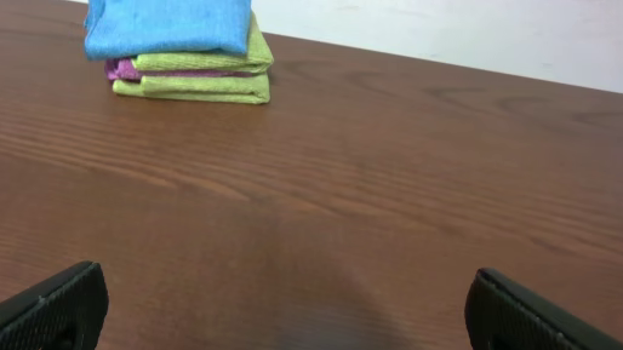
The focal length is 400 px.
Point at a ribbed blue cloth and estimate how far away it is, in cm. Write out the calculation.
Position in the image: (188, 13)
Opposite edges: (86, 19), (250, 13)
Apparent size = sqrt((250 - 86)^2 + (19 - 13)^2) = 164 px
True size ≈ 16.9 cm
Depth = focal length * true size / apparent size = 400 * 16.9 / 164 = 41.2 cm
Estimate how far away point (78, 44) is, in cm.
49.9
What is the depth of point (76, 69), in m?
0.451
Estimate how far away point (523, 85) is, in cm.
57.4
